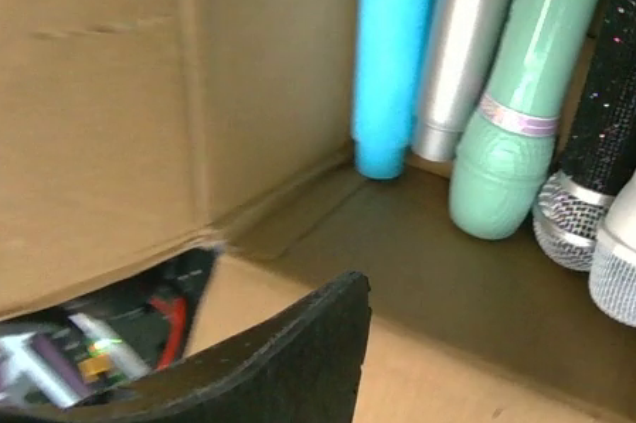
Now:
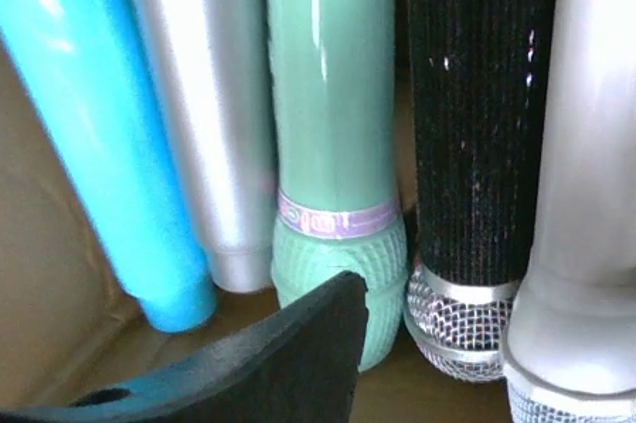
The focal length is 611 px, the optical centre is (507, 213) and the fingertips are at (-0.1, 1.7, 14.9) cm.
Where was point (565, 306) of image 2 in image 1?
out of view
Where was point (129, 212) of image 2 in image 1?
[381, 78]
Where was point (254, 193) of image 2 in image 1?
[467, 88]
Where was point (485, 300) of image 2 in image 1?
[594, 202]
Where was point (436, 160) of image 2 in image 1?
[596, 95]
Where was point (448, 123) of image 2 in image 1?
[612, 72]
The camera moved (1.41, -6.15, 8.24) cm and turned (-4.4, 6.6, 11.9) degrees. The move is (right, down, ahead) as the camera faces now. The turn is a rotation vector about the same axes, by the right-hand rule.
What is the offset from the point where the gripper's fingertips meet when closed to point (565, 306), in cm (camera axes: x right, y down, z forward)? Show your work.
Same point in image 1: out of view, so can't triangulate
Estimated depth: about 15.1 cm
Right of the camera = (x - centre x) * depth / focal length = (565 - 507) * 15.1 / 611 = 1.4 cm
Down from the camera = (y - centre y) * depth / focal length = (306 - 213) * 15.1 / 611 = 2.3 cm
Offset = (right, down, depth) - fingertips = (1.4, 2.3, 15.1) - (-0.1, 1.7, 14.9) = (1.5, 0.6, 0.2) cm
If I closed now, would that point be between the fingertips? yes
